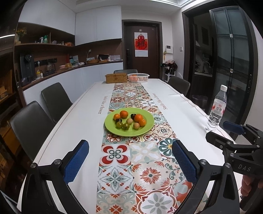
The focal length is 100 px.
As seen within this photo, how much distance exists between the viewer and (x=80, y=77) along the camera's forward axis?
177.2 cm

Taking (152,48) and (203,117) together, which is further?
(152,48)

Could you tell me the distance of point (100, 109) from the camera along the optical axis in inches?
23.38

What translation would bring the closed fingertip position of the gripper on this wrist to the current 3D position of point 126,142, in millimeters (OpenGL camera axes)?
(-12, -76, -226)

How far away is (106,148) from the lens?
0.33m

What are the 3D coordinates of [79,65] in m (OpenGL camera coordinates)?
(-1.109, 1.008, -1.822)

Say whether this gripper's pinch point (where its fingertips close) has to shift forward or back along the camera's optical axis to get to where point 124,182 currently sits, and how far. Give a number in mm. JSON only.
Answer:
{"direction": "forward", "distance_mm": 91}

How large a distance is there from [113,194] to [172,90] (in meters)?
0.92

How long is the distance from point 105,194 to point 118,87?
901 mm

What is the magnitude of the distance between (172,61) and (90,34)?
74.60 inches

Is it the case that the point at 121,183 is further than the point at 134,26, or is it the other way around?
the point at 134,26

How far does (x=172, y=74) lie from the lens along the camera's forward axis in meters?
2.09

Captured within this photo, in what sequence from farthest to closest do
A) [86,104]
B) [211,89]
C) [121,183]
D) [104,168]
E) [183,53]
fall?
1. [183,53]
2. [211,89]
3. [86,104]
4. [104,168]
5. [121,183]

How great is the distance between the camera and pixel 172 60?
6.843ft

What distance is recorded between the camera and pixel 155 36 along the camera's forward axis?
2.00 m

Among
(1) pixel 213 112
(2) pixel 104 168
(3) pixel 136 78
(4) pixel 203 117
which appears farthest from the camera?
(3) pixel 136 78

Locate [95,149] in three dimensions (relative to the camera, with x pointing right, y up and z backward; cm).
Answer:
(-12.4, -13.4, -32.4)

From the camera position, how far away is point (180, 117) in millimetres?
484

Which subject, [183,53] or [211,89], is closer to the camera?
[211,89]

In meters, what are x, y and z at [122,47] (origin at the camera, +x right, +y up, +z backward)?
(-0.173, 1.434, -1.954)

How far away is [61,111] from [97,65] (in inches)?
51.78

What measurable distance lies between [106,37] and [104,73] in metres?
0.77

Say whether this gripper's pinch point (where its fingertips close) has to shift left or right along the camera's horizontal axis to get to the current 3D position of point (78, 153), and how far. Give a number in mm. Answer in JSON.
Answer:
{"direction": "left", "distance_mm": 51}

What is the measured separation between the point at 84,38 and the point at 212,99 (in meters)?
2.61

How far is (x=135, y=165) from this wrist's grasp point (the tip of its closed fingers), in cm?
18.7

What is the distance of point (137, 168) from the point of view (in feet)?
0.86

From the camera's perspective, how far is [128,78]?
117.2cm
